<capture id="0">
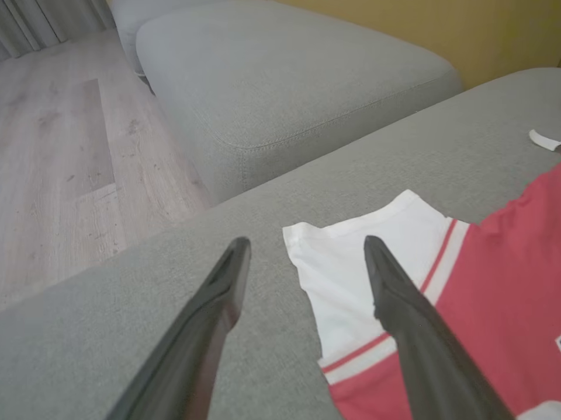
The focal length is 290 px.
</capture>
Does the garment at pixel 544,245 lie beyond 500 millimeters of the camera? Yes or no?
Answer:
No
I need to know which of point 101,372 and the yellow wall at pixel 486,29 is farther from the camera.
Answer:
Between point 101,372 and the yellow wall at pixel 486,29, the object deeper in the scene is the yellow wall at pixel 486,29.
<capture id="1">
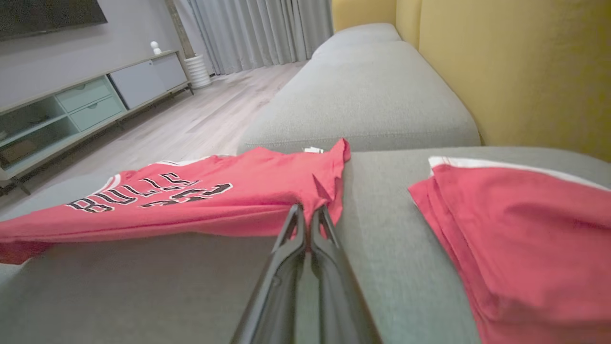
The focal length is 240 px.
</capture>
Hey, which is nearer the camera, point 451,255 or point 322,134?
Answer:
Between point 451,255 and point 322,134, the lens is nearest to point 451,255.
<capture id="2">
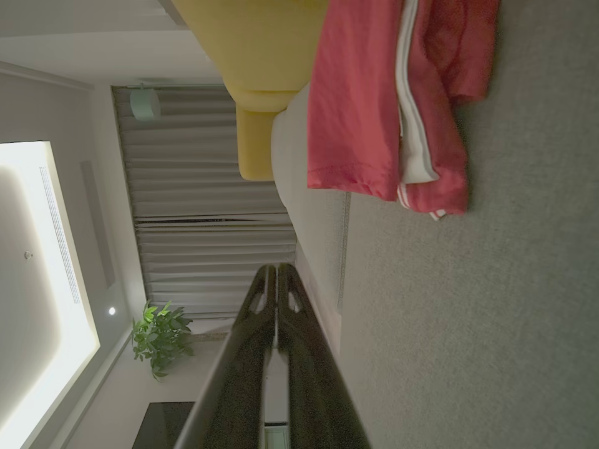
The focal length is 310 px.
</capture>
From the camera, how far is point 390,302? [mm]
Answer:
Point 390,302 appears at a camera distance of 259 millimeters.
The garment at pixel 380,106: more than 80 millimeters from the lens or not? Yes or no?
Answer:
Yes
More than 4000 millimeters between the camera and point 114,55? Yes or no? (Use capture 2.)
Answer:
No
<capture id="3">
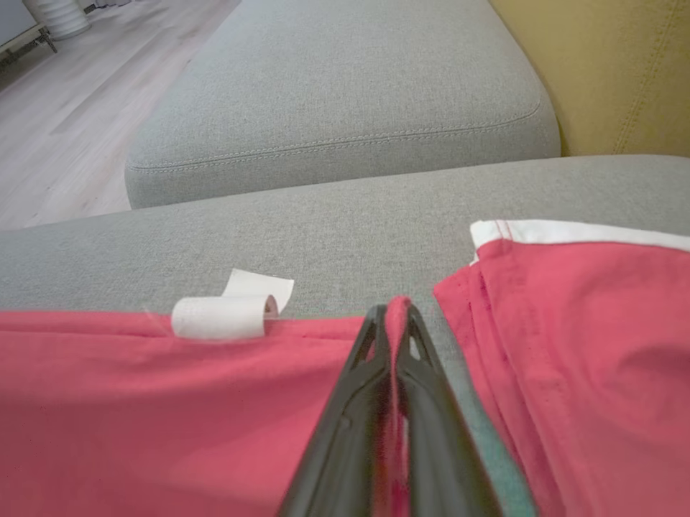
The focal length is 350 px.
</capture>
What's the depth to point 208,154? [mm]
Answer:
From the lens, point 208,154 is about 435 millimeters away.
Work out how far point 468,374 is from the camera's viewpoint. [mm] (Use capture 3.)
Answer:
Point 468,374 is at a depth of 153 millimeters.
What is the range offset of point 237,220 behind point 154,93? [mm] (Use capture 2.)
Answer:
The range offset of point 237,220 beyond point 154,93 is 891 millimeters.
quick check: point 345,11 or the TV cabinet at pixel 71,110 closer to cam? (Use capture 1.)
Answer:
Point 345,11 and the TV cabinet at pixel 71,110 differ in depth, and the closer of them is the TV cabinet at pixel 71,110.
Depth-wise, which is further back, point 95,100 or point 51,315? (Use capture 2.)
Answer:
When point 95,100 and point 51,315 are compared by camera distance, the farther is point 95,100.
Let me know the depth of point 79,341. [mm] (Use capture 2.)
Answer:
Point 79,341 appears at a camera distance of 3010 millimeters.
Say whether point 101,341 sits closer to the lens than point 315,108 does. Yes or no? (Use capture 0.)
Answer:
Yes
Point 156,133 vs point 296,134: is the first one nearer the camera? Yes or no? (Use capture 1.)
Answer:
No
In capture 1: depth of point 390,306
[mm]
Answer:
The camera is separated from point 390,306 by 166 millimeters.
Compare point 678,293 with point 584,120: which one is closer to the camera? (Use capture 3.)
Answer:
Of point 678,293 and point 584,120, the shallower in depth is point 678,293.
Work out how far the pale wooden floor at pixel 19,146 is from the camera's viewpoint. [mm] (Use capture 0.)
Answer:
The camera depth at the pale wooden floor at pixel 19,146 is 1330 millimeters.
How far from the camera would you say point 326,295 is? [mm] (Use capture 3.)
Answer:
The distance from the camera to point 326,295 is 202 millimeters.
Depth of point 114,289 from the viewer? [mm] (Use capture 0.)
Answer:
In camera coordinates, point 114,289 has a depth of 264 millimeters.
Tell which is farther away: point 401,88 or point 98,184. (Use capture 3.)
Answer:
Between point 401,88 and point 98,184, the more distant from the lens is point 98,184.
